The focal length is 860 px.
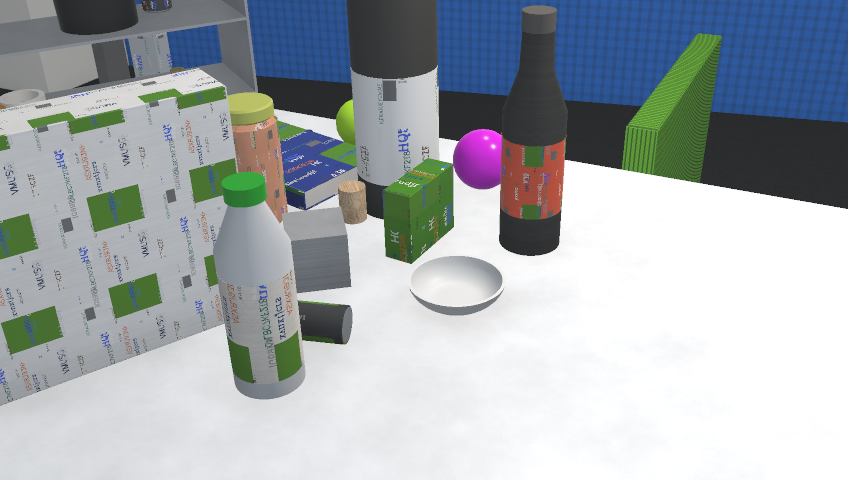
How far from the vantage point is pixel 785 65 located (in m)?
3.103

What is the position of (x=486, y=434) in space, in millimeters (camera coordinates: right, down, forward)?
(45, 140, 619)

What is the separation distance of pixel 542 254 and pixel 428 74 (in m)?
0.208

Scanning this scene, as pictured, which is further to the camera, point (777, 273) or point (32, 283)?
point (777, 273)

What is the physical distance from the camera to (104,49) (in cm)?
346.7

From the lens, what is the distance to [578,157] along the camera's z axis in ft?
9.580

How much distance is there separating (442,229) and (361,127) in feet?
0.433

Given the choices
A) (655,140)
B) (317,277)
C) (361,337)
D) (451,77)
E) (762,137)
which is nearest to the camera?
(361,337)

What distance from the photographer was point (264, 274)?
606 mm

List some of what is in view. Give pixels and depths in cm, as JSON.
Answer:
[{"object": "bottle", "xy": [533, 143], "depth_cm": 77.8}]

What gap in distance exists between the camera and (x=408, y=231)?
810 mm

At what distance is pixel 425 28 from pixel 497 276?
247 millimetres

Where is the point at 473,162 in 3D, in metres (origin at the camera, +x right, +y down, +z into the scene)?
(0.053, -0.083, 0.924)

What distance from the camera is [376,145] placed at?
86.7 cm

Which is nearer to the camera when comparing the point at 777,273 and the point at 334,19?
the point at 777,273

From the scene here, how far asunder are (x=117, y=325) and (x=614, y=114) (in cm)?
279.6

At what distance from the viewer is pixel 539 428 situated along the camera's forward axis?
0.624 meters

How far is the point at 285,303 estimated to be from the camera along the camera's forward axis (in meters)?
0.628
